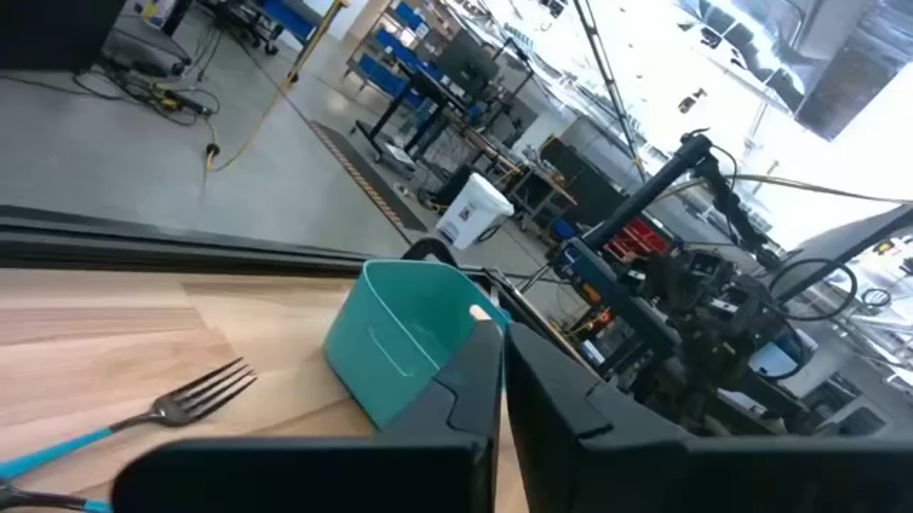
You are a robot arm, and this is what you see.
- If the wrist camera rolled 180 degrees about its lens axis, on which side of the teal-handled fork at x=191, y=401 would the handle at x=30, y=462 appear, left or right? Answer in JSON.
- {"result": "right"}
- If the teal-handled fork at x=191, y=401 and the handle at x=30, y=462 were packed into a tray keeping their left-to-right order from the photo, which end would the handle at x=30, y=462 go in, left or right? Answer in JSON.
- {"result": "left"}
